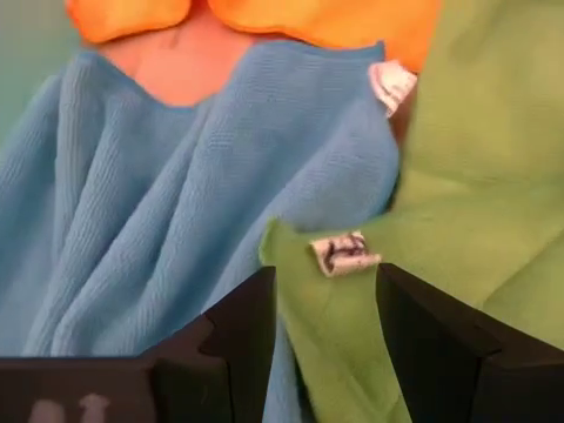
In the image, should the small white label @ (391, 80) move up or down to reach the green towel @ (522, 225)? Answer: Down
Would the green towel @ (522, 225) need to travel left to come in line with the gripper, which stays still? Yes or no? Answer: Yes
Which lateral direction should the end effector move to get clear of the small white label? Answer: Left
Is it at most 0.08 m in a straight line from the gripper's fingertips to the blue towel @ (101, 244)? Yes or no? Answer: No
